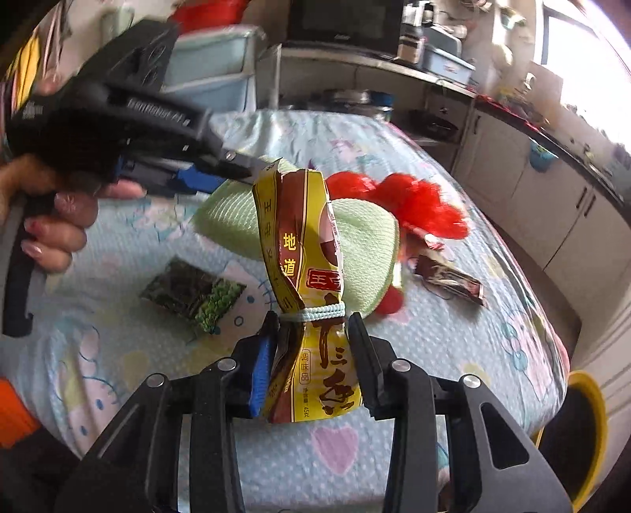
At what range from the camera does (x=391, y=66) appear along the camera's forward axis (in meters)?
0.70

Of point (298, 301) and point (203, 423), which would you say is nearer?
point (203, 423)

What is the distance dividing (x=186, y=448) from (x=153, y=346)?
8.0 centimetres

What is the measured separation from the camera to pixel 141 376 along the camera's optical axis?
0.409 ft

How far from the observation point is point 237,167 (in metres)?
0.13

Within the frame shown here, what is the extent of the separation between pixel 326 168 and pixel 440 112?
1473 mm

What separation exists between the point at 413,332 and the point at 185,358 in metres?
0.17

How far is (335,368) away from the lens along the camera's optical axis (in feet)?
0.33

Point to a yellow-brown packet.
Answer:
(307,276)

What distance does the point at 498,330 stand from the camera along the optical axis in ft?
0.56

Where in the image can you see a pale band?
(315, 314)

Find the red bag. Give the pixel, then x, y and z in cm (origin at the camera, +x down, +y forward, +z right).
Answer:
[414, 205], at (-4.5, 18.8, 8.4)

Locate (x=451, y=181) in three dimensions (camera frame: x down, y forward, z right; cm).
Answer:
(-13.5, 35.6, 23.9)

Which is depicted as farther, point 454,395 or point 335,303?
point 335,303

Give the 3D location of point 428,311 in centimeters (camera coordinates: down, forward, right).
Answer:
(4.4, 18.6, 9.7)

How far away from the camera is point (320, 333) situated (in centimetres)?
10.1

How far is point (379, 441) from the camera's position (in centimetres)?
11.2

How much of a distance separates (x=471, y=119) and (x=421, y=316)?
1521 millimetres

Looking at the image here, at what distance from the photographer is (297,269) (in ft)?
0.33

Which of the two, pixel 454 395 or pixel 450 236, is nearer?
pixel 454 395
